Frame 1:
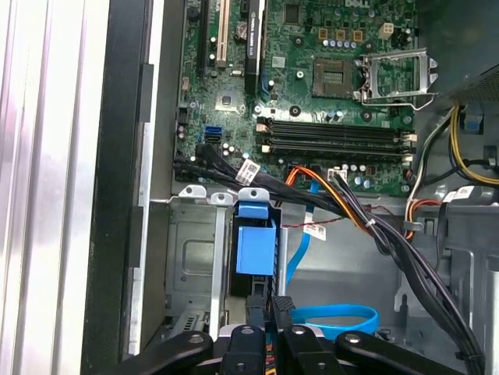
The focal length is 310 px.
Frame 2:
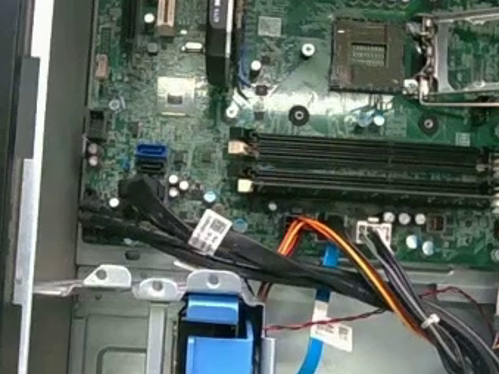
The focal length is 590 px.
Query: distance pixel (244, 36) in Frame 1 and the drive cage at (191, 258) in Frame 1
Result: The distance of pixel (244, 36) in Frame 1 from the drive cage at (191, 258) in Frame 1 is about 235 millimeters.
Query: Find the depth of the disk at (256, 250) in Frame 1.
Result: From the lens, the disk at (256, 250) in Frame 1 is about 172 millimeters away.
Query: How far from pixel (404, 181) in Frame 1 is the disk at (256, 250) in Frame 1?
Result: Straight-line distance, the disk at (256, 250) in Frame 1 to pixel (404, 181) in Frame 1: 218 millimeters.
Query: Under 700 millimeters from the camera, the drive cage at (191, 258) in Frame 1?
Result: yes
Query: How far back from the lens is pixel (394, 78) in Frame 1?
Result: The depth at pixel (394, 78) in Frame 1 is 322 millimeters.
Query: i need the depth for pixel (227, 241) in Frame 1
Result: The camera is separated from pixel (227, 241) in Frame 1 by 180 millimeters.
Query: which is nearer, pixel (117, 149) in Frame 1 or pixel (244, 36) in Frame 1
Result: Depth-wise, of pixel (117, 149) in Frame 1 and pixel (244, 36) in Frame 1, the nearer is pixel (117, 149) in Frame 1.
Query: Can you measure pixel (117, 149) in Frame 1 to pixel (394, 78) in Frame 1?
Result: A string stretched from pixel (117, 149) in Frame 1 to pixel (394, 78) in Frame 1 would measure 291 millimeters.
